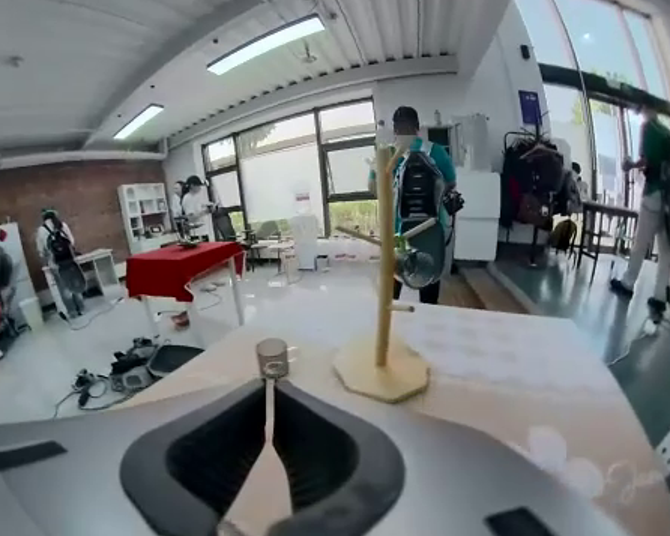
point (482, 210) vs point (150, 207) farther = point (150, 207)
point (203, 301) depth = 8.0ft
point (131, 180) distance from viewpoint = 10.6ft
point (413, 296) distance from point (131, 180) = 17.6ft
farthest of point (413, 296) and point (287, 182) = point (287, 182)
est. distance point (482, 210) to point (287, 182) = 9.7ft
